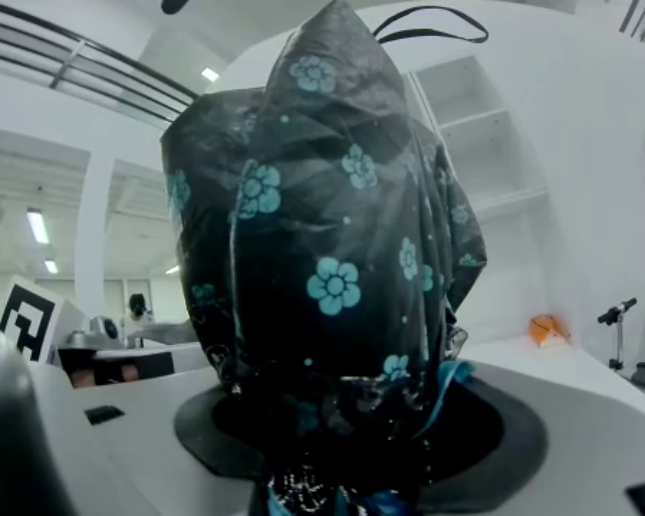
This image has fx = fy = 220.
- Would the point at x=546, y=209 be farther from the viewpoint than the point at x=489, y=229? Answer yes or no.
- no
- closer one? the point at x=484, y=299 / the point at x=540, y=144
Answer in a sentence.
- Of the point at x=484, y=299 and the point at x=540, y=144, the camera is closer to the point at x=540, y=144.
- please estimate depth for the point at x=529, y=190
Answer in a sentence.
- The camera's distance to the point at x=529, y=190 comes out to 0.489 metres.
- What is the depth value of the point at x=487, y=299? Tell me briefly.
- The camera depth at the point at x=487, y=299 is 0.755 metres.
- What's the depth of the point at x=453, y=112 in this frame? Answer in a sentence.
- The distance from the camera to the point at x=453, y=112 is 0.773 metres.
